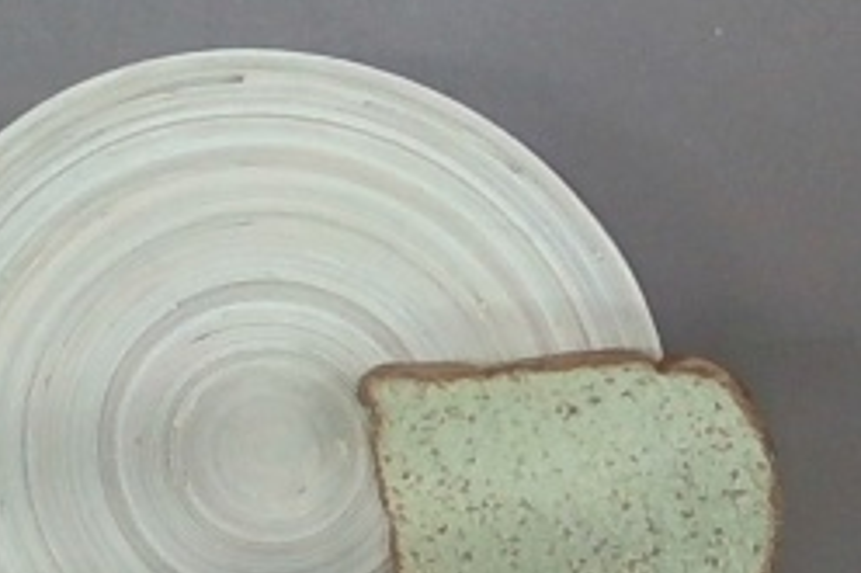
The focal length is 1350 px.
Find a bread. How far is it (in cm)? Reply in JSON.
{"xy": [584, 505], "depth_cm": 47.8}
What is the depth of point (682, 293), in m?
0.516
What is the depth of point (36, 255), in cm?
48.7
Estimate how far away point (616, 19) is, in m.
0.498
